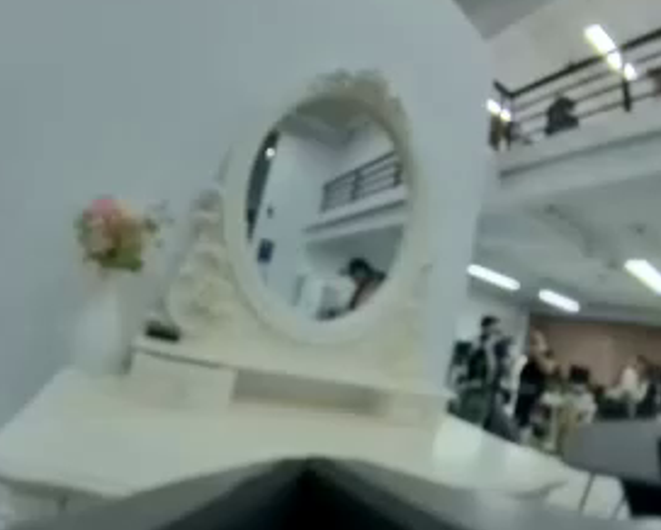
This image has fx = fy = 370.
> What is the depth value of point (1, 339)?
Looks like 57.5 centimetres.
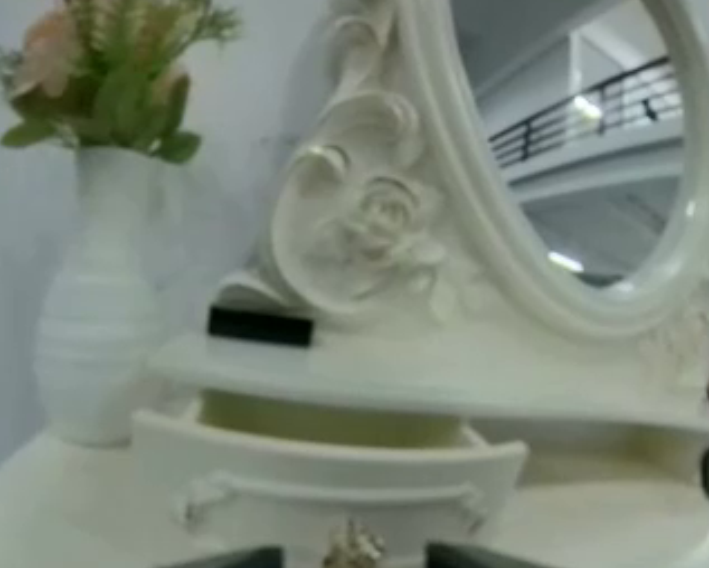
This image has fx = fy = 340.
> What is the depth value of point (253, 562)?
Looks like 7.2 centimetres.
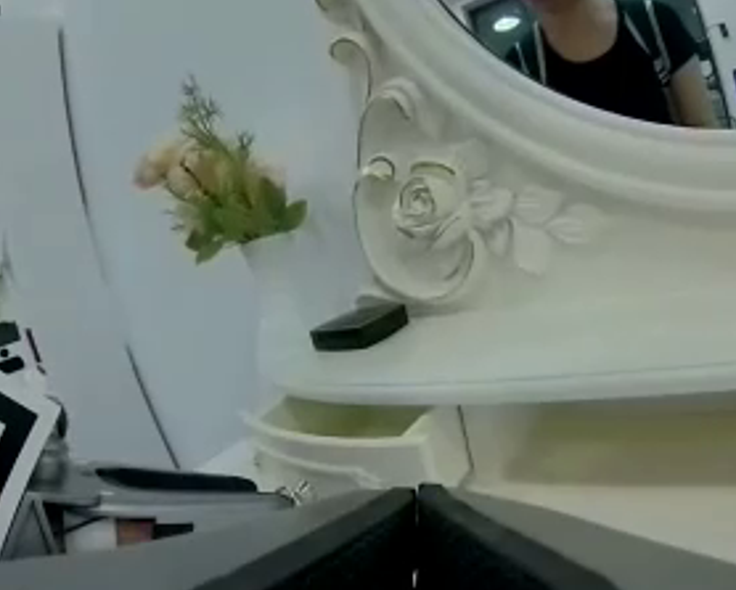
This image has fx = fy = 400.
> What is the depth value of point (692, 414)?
Looks like 21.3 centimetres.
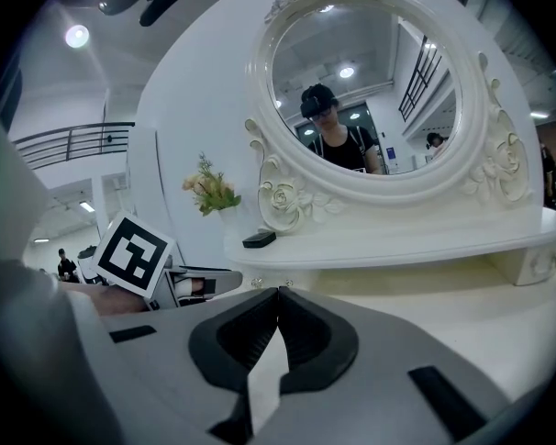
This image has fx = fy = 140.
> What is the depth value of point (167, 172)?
Looks like 80.9 centimetres.
